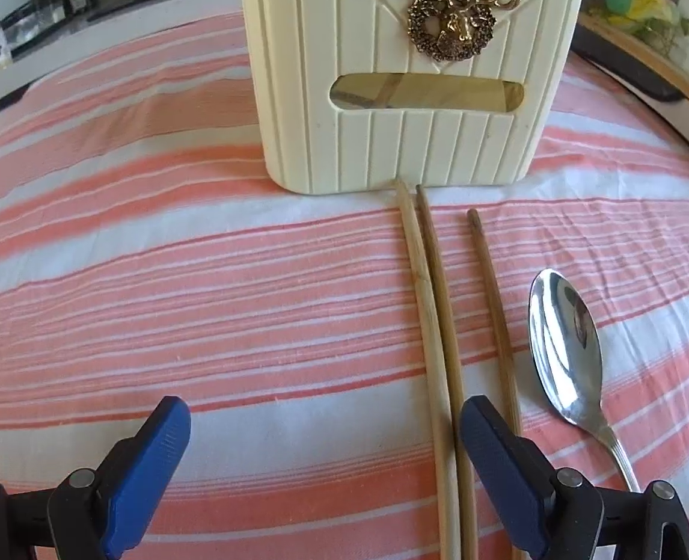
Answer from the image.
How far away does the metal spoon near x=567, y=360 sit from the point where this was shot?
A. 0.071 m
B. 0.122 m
B
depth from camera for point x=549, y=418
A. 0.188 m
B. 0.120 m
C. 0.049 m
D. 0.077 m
B
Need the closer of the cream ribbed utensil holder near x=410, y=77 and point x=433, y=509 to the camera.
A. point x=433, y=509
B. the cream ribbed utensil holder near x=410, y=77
A
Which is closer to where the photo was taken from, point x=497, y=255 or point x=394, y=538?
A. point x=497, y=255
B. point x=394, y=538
B
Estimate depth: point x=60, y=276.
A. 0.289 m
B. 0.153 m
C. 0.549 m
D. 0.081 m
B
